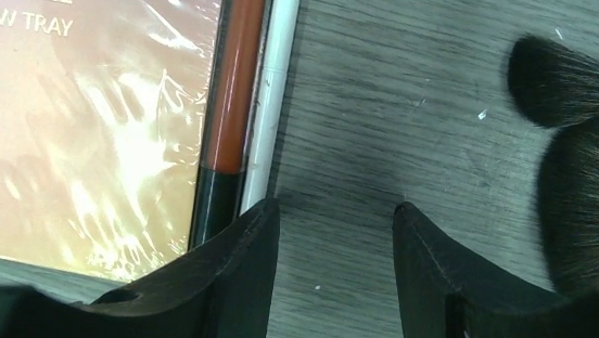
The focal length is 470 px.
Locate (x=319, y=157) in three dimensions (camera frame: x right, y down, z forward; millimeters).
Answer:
(7, -4, 152)

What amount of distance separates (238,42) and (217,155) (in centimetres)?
3.5

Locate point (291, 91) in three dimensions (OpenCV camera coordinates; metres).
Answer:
(-0.002, -0.025, 0.149)

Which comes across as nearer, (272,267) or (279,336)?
(272,267)

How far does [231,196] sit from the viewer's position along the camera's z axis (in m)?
0.15

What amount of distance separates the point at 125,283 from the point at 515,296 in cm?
13.7

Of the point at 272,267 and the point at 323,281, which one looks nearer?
the point at 272,267

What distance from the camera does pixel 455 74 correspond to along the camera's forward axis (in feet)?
0.46

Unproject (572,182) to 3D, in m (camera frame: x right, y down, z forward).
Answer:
(0.083, 0.004, 0.135)

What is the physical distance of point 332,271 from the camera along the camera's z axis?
158mm

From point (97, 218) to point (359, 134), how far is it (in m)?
0.09

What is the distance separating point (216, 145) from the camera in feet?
0.49

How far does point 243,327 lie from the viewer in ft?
0.31

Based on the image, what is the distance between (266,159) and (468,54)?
0.234ft

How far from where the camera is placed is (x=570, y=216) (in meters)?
0.14

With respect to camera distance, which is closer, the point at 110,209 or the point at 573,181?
the point at 573,181

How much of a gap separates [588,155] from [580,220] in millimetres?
20

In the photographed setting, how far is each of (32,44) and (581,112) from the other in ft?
0.56

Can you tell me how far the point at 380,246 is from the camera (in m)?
0.15

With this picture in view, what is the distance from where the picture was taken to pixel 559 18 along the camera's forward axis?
0.440ft

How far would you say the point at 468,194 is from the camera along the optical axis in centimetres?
14.7
